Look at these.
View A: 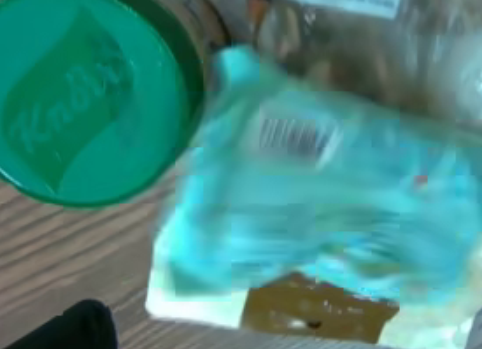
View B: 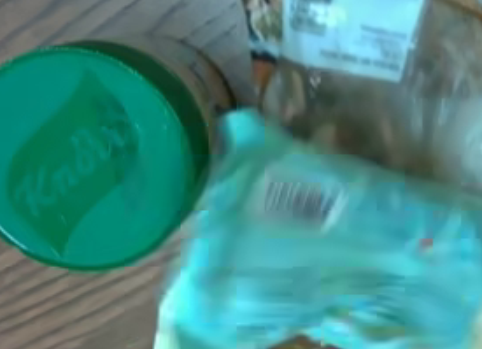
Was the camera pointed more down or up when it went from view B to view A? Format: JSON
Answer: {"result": "down"}
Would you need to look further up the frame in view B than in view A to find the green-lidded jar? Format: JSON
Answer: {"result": "no"}
